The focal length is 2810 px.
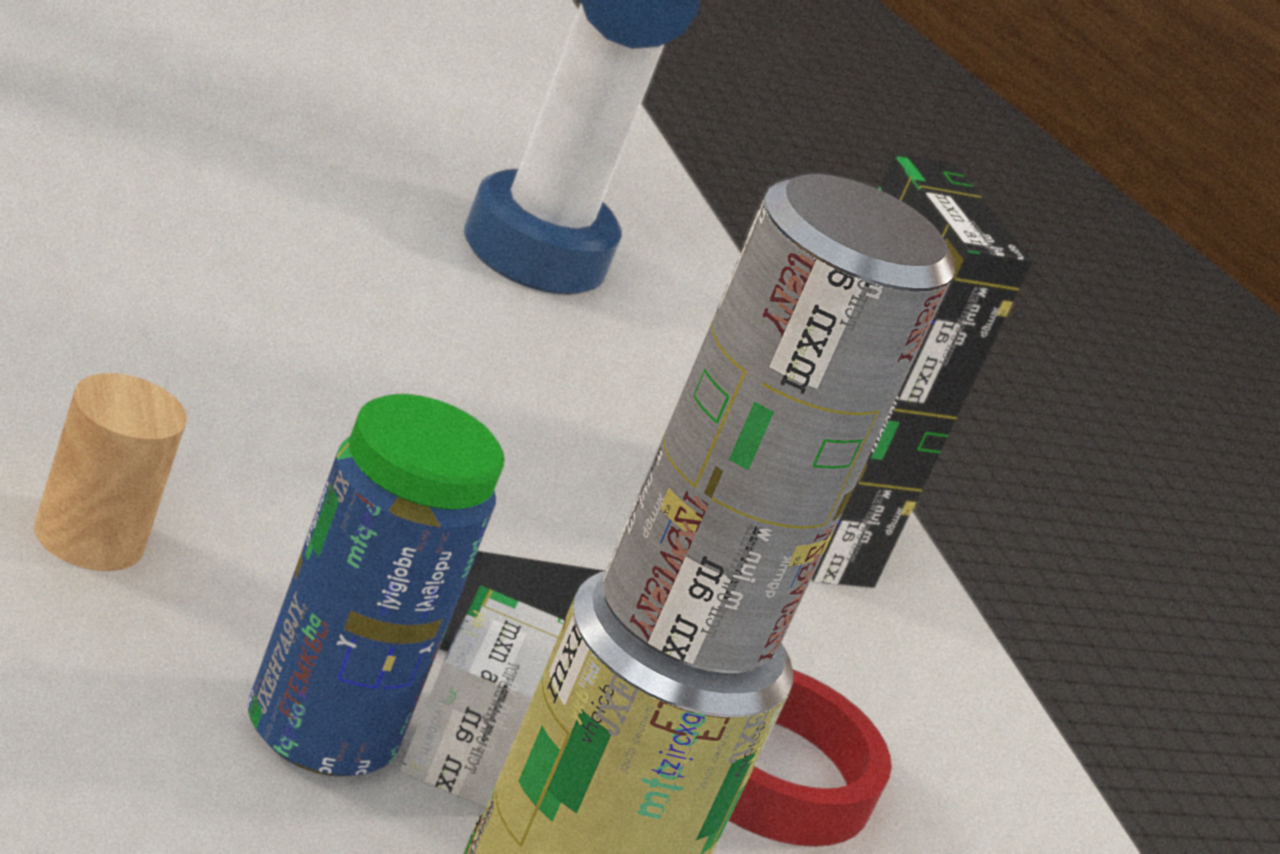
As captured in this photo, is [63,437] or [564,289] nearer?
[63,437]

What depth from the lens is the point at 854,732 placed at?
124.1 cm

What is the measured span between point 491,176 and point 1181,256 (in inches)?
97.55

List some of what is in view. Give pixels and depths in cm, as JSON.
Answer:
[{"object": "cylinder", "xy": [109, 471], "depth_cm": 115.4}, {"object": "jar", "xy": [376, 584], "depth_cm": 106.6}]

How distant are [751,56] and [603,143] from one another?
2.474m

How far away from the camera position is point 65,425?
3.815 ft

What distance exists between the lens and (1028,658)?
281.1 cm

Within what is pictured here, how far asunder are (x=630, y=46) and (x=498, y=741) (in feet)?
1.579

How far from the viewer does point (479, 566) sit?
1270 millimetres

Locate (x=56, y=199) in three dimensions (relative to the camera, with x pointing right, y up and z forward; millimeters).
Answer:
(-298, 116, 1436)

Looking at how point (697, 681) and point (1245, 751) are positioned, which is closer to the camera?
point (697, 681)

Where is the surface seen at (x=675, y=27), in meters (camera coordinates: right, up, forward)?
(0.019, 0.208, 1.466)

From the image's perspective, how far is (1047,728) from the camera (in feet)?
4.404

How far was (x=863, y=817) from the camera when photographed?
1.205 meters

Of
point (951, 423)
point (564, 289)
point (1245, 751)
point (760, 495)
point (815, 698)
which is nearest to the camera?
point (760, 495)

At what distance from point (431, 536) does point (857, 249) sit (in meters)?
0.381

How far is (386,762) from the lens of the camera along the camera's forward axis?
1125 millimetres

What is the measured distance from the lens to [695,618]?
759 millimetres
